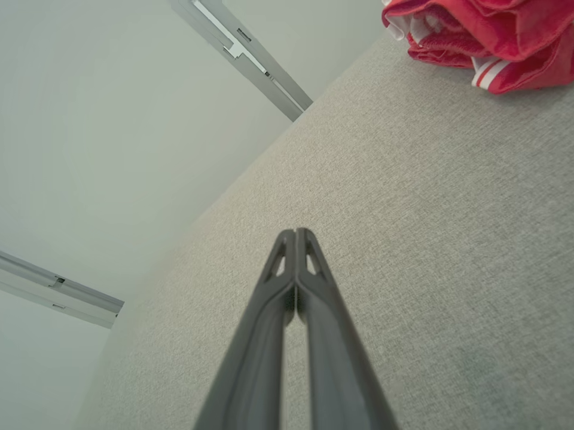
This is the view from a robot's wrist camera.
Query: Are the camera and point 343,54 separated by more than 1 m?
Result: No
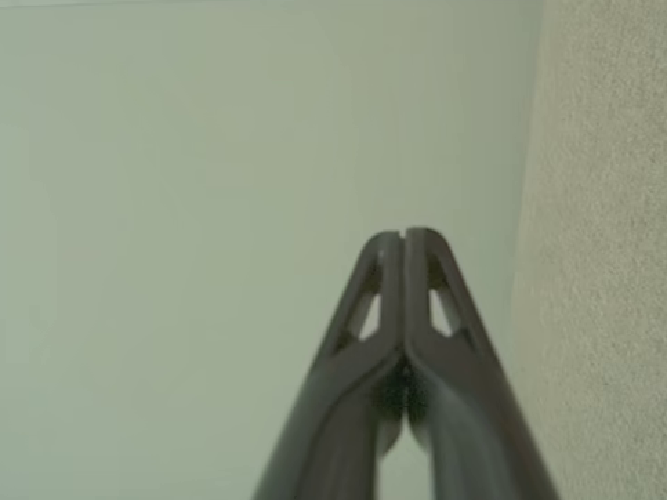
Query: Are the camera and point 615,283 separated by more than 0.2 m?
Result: Yes
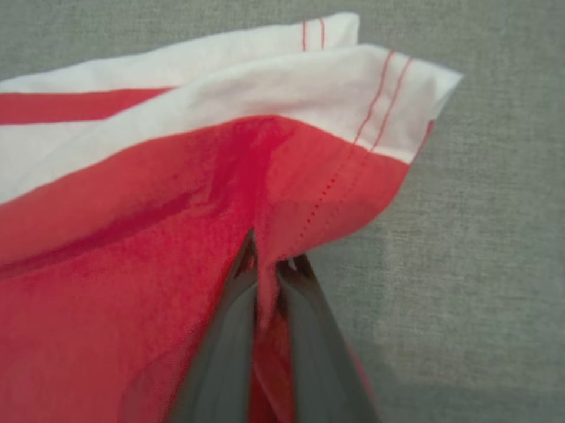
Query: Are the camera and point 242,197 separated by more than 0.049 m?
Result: Yes
